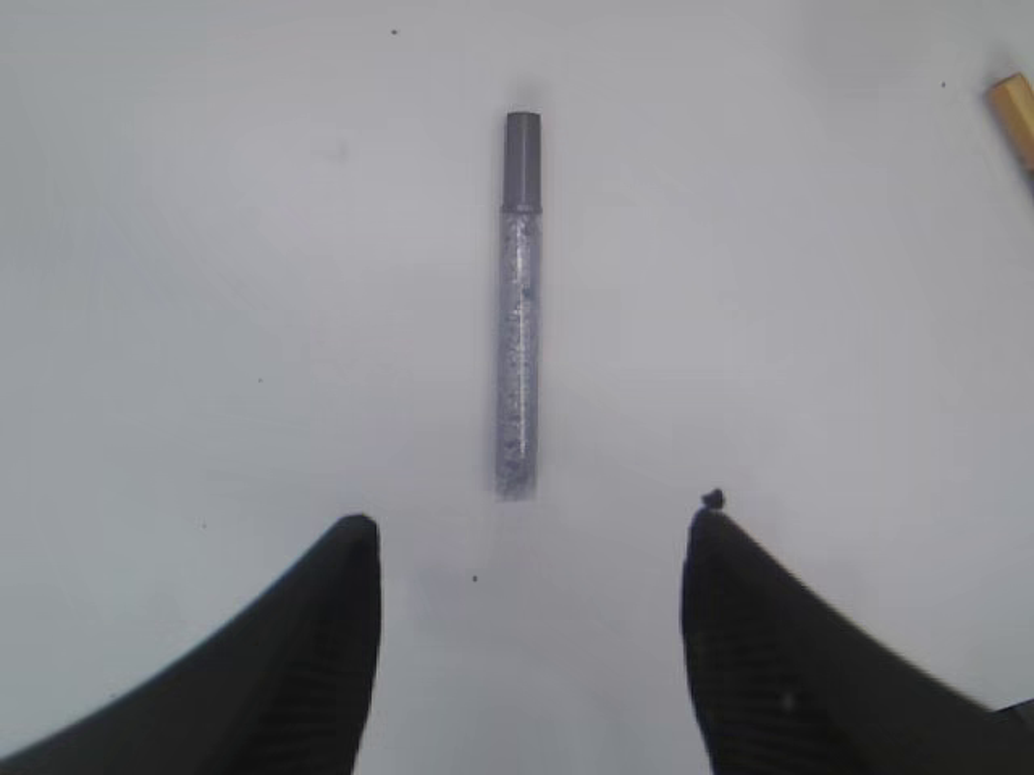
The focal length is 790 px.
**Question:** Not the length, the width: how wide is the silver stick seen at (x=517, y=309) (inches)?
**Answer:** 0.6 in.

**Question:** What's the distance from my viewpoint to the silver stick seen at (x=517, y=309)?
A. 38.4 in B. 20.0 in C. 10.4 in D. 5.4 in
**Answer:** C

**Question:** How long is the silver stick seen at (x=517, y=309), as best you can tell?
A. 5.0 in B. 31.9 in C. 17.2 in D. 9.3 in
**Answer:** A

